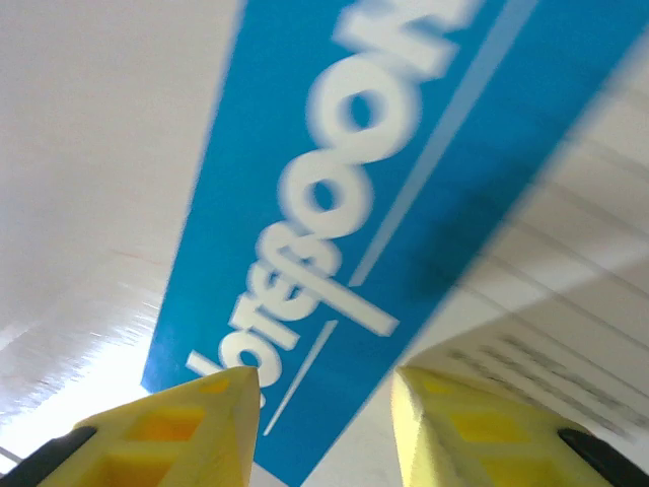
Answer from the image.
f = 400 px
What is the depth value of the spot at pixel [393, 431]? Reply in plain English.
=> In camera coordinates, the spot at pixel [393, 431] has a depth of 10.0 centimeters.
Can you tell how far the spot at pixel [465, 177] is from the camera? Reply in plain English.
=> The camera is separated from the spot at pixel [465, 177] by 7.1 centimeters.
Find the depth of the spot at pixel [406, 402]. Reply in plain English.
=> In this image, the depth of the spot at pixel [406, 402] is roughly 8.3 centimeters.
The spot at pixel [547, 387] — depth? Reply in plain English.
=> Relative to the camera, the spot at pixel [547, 387] sits at a depth of 8.0 centimeters.
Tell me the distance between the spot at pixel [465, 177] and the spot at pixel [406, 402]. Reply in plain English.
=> In the real scene, the spot at pixel [465, 177] and the spot at pixel [406, 402] are separated by 4.7 centimeters, point to point.
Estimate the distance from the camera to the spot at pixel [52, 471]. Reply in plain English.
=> The camera sees the spot at pixel [52, 471] at a depth of 5.4 centimeters.
